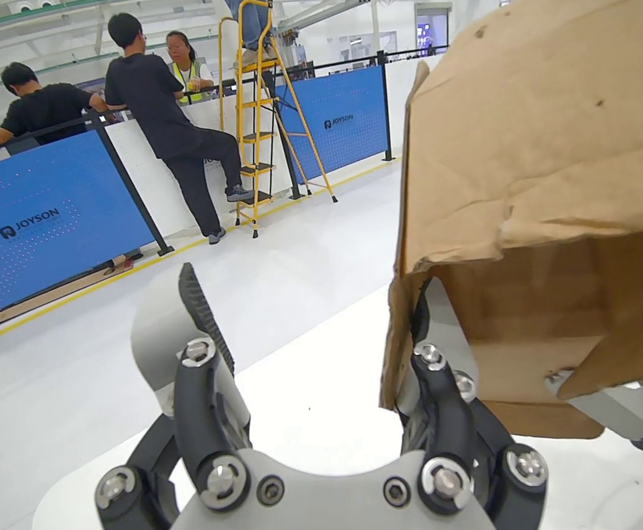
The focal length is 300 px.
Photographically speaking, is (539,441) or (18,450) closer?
(539,441)

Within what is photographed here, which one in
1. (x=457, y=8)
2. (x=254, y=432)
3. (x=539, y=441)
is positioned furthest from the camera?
(x=457, y=8)

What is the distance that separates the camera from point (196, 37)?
531.7 centimetres

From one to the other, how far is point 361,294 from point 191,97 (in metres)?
2.20

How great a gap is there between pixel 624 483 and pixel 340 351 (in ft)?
1.25

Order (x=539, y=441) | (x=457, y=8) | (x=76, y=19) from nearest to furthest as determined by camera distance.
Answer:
1. (x=539, y=441)
2. (x=76, y=19)
3. (x=457, y=8)

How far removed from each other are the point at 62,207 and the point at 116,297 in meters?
0.77

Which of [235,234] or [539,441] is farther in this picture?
[235,234]

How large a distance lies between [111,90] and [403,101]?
302.8cm

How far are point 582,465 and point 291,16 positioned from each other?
23.759 feet

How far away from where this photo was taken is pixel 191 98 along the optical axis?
2529 mm

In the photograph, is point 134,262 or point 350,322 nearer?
point 350,322

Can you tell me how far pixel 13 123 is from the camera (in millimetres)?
1870

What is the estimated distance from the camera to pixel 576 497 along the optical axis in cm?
25.9

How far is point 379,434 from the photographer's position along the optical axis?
1.189 feet

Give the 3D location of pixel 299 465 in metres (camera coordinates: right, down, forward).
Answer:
(-0.028, 0.247, 0.348)

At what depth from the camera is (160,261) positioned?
2497 mm

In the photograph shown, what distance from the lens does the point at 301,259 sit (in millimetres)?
2128

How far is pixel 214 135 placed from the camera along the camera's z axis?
241.4 cm

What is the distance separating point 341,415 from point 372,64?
3.83m

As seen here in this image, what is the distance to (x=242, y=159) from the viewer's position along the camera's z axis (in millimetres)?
2597

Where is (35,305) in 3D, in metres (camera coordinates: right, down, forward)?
(-2.225, 0.311, 2.248)

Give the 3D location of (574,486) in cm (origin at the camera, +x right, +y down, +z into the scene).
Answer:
(26.7, 23.2, 26.8)
